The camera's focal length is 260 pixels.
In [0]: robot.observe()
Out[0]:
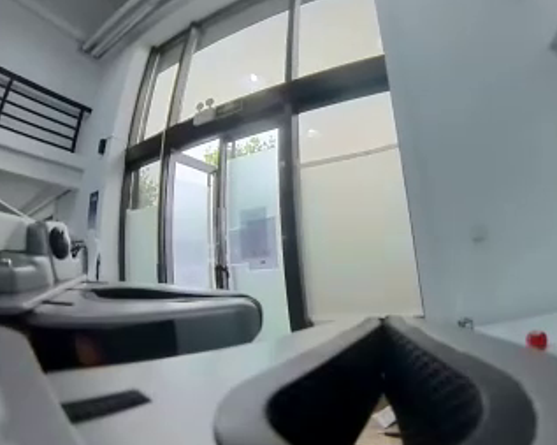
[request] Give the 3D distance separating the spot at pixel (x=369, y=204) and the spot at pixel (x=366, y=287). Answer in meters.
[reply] From the spot at pixel (x=369, y=204) to the spot at pixel (x=366, y=287) it is 0.59 m.
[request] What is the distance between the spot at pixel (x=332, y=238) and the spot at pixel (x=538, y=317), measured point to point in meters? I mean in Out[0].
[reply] Measured in 3D, the distance from the spot at pixel (x=332, y=238) to the spot at pixel (x=538, y=317) is 1.43 m.
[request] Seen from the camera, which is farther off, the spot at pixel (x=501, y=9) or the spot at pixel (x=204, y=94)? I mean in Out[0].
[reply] Looking at the spot at pixel (x=501, y=9) and the spot at pixel (x=204, y=94), the one further back is the spot at pixel (x=204, y=94).
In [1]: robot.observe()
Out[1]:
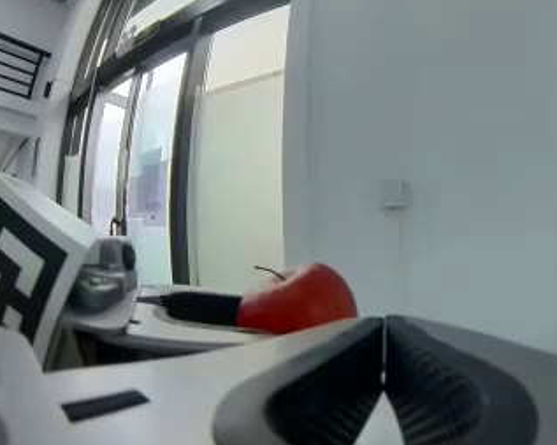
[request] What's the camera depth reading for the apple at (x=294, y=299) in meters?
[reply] The range from the camera to the apple at (x=294, y=299) is 0.16 m.
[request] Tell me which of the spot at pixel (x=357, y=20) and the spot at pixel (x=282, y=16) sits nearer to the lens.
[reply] Comparing the spot at pixel (x=357, y=20) and the spot at pixel (x=282, y=16), the smaller distance from the camera belongs to the spot at pixel (x=357, y=20).
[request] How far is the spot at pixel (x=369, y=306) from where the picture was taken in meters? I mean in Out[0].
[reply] The distance from the camera to the spot at pixel (x=369, y=306) is 1.78 m.
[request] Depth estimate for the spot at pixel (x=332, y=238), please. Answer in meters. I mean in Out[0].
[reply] The estimated depth of the spot at pixel (x=332, y=238) from the camera is 1.97 m.
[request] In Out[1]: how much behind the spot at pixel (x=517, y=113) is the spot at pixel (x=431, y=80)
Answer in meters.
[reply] The depth offset of the spot at pixel (x=431, y=80) relative to the spot at pixel (x=517, y=113) is 0.13 m.
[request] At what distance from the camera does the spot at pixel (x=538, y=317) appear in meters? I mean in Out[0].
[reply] The spot at pixel (x=538, y=317) sits 0.85 m from the camera.
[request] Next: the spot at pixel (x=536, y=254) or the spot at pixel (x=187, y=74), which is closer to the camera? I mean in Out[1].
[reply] Of the spot at pixel (x=536, y=254) and the spot at pixel (x=187, y=74), the one in front from the camera's view is the spot at pixel (x=536, y=254).
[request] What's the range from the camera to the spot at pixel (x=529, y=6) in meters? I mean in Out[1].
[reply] The distance between the lens and the spot at pixel (x=529, y=6) is 0.39 m.
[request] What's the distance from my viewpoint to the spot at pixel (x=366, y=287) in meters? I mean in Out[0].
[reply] The spot at pixel (x=366, y=287) appears at a camera distance of 1.80 m.
